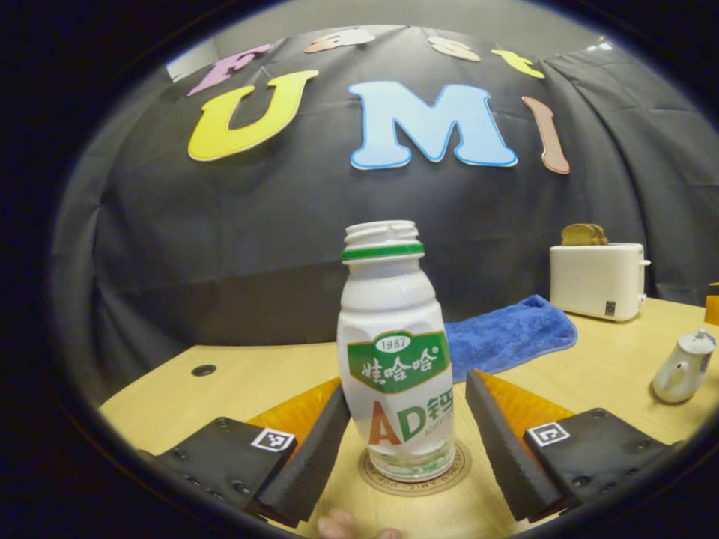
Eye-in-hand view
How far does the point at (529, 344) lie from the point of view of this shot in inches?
Approx. 11.7 in.
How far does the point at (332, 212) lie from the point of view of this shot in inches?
Approx. 17.6 in.
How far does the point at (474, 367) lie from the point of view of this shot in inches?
Approx. 11.6 in.
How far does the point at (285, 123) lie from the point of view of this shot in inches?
Approx. 17.0 in.
